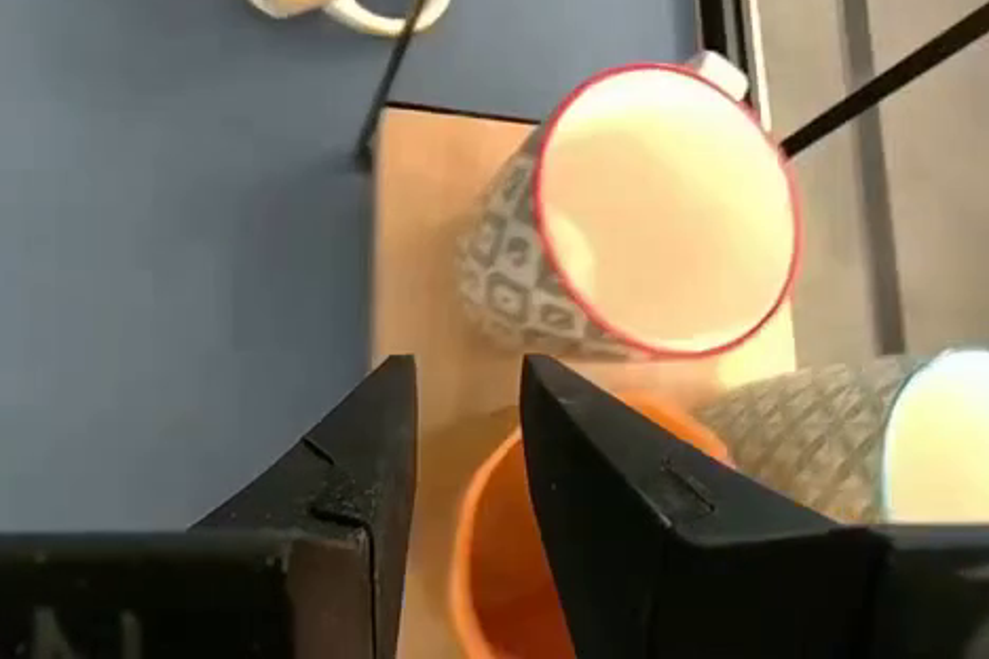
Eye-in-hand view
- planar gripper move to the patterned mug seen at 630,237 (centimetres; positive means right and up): [5, 0]
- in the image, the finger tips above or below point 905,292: below
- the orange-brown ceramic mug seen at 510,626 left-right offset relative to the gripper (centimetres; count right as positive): 2
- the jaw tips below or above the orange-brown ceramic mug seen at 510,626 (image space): above
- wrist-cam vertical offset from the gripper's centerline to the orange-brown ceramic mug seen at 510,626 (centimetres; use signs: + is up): -13
